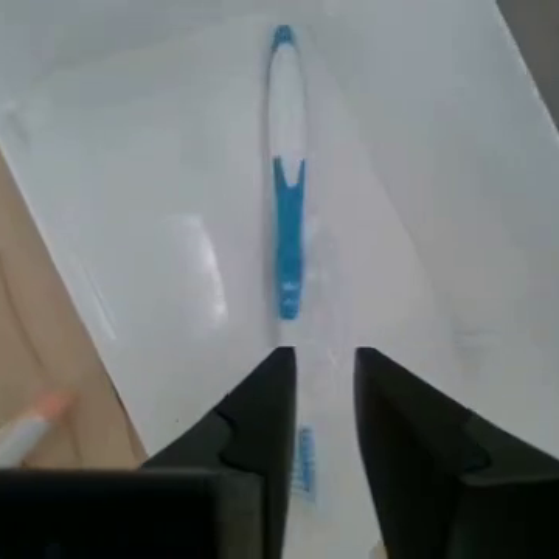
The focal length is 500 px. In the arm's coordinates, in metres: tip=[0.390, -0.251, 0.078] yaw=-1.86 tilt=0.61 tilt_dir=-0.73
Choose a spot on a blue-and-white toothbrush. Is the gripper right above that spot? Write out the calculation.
Blue-and-white toothbrush: pixel (284, 171)
Going straight down, the gripper lands at: (245, 371)
Gap right in the picture ~ 0.012 m
Gap up in the picture ~ 0.076 m
Picture right, in the arm's axes = (cos(yaw), sin(yaw)) = (cos(-1.86), sin(-1.86)) = (-0.285, -0.958)
Picture up, in the arm's axes = (-sin(yaw), cos(yaw)) = (0.958, -0.285)
Move = gap right * picture right + gap up * picture up = 0.012 * (-0.285, -0.958) + 0.076 * (0.958, -0.285) = (0.069, -0.033) m
Goal = tip + move = (0.390, -0.251) + (0.069, -0.033) = (0.459, -0.284) m
Length of the move = sqrt(0.069**2 + (-0.033)**2) = 0.076 m
Lined up (within 0.02 m)? 0.076 >= 0.02, so no
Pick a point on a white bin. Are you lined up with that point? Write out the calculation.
White bin: pixel (527, 233)
Going straight down, the gripper lands at: (245, 371)
Gap right in the picture ~ 0.077 m
Gap up in the picture ~ 0.043 m
Picture right, in the arm's axes = (cos(yaw), sin(yaw)) = (cos(-1.86), sin(-1.86)) = (-0.285, -0.958)
Picture up, in the arm's axes = (-sin(yaw), cos(yaw)) = (0.958, -0.285)
Move = gap right * picture right + gap up * picture up = 0.077 * (-0.285, -0.958) + 0.043 * (0.958, -0.285) = (0.019, -0.086) m
Goal = tip + move = (0.390, -0.251) + (0.019, -0.086) = (0.409, -0.337) m
Length of the move = sqrt(0.019**2 + (-0.086)**2) = 0.088 m
Lined up (within 0.02 m)? 0.088 >= 0.02, so no
